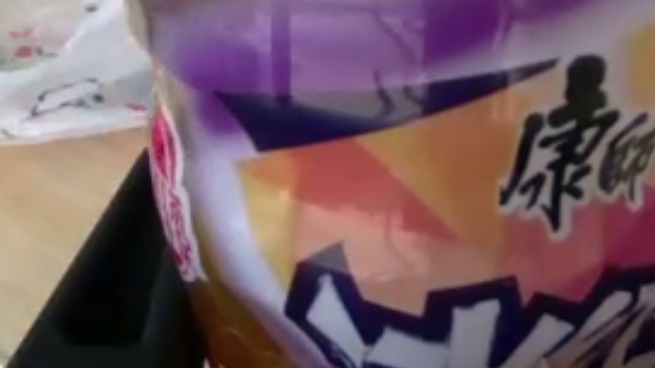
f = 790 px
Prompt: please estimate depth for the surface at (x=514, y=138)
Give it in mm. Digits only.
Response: 63

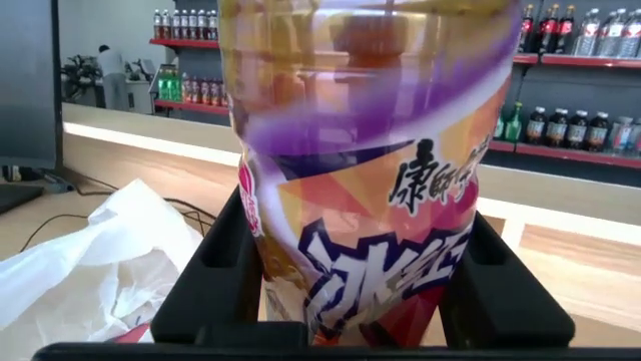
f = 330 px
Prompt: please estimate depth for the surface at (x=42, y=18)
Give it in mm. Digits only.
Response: 484

